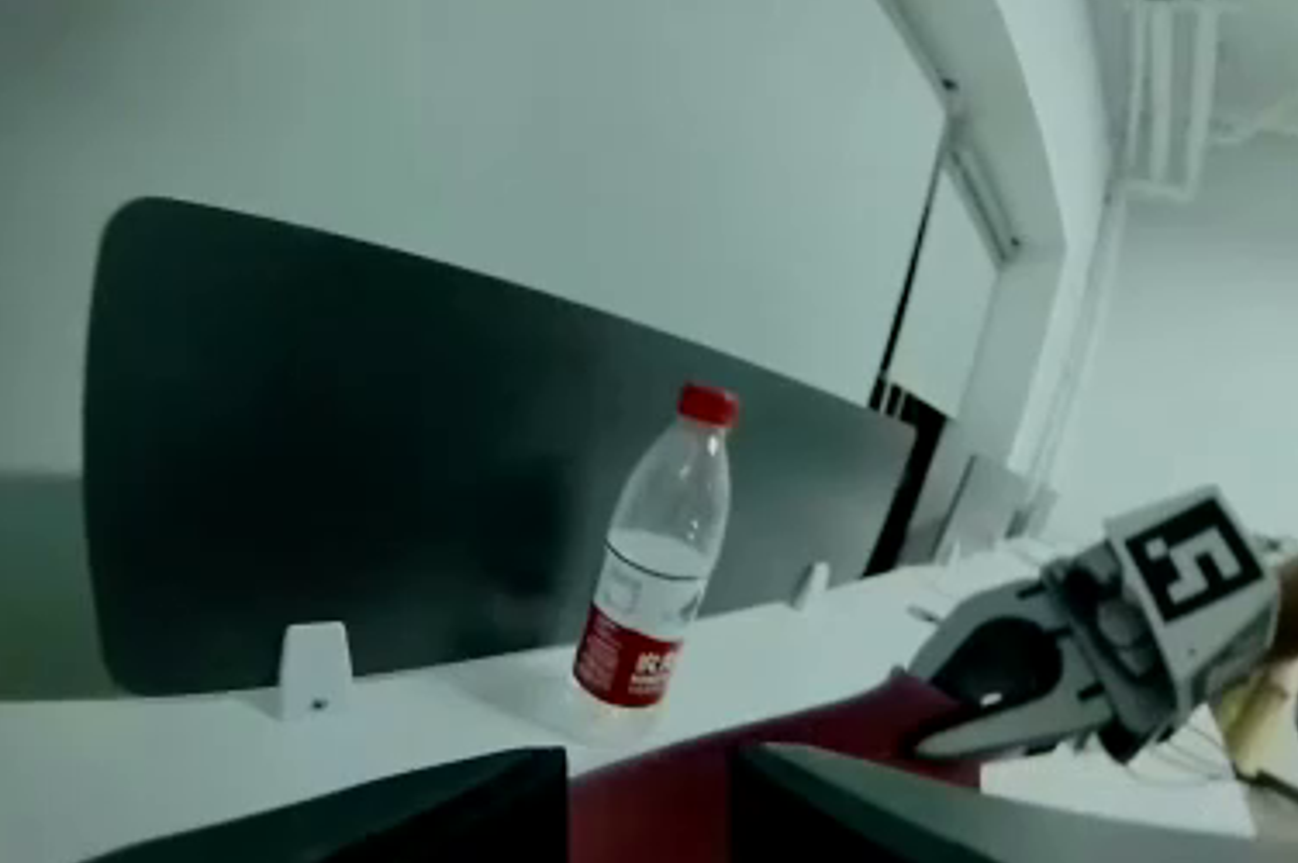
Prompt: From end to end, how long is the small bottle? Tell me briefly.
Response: 18.3 cm, roughly.

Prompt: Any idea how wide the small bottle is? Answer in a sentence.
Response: I'd put it at 5.9 cm.

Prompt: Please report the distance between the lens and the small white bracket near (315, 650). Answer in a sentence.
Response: It's about 24.6 cm away.

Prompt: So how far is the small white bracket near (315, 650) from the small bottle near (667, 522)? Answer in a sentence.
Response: I'd say 20.4 cm.

